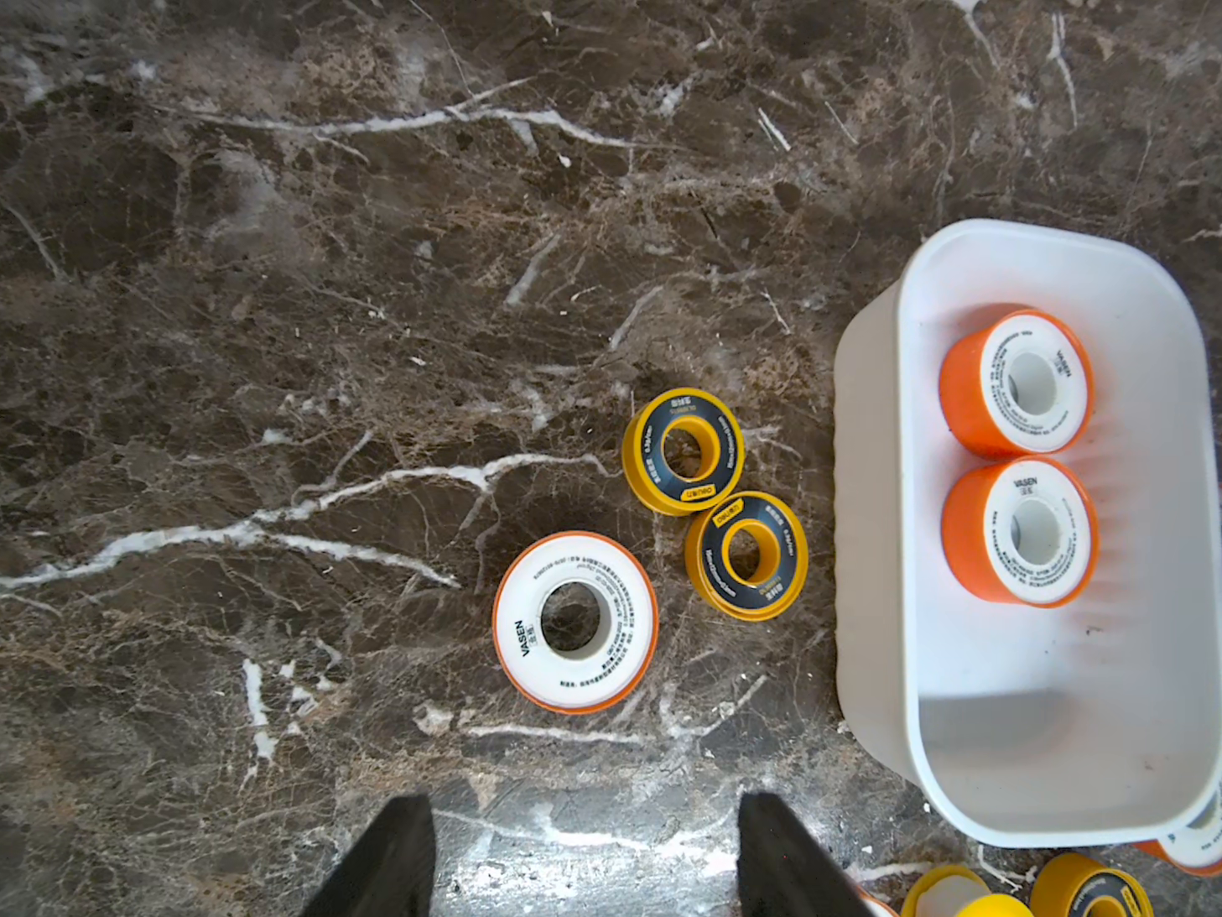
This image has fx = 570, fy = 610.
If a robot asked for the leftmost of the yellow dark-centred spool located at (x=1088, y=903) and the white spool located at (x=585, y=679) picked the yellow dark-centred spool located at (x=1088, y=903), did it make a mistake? yes
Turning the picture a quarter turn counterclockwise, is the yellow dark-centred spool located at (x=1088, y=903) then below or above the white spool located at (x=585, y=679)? above
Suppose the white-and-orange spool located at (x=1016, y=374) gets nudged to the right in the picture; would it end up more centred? no
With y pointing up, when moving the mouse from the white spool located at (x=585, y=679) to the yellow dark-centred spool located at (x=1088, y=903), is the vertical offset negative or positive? negative
